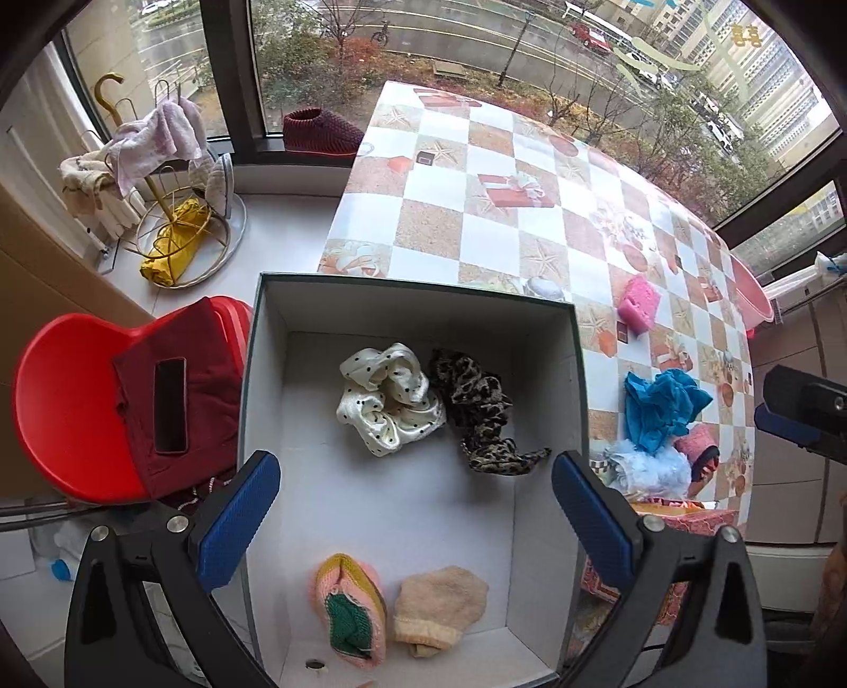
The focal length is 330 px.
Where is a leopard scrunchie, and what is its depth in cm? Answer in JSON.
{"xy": [479, 415], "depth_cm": 22.7}
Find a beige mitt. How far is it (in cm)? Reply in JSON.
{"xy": [442, 605], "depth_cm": 19.3}
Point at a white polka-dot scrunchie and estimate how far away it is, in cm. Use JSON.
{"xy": [388, 405], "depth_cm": 24.0}
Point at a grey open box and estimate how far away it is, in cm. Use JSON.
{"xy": [576, 380], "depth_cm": 19.7}
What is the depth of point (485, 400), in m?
0.226
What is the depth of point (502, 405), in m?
0.221
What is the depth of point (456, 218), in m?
0.319
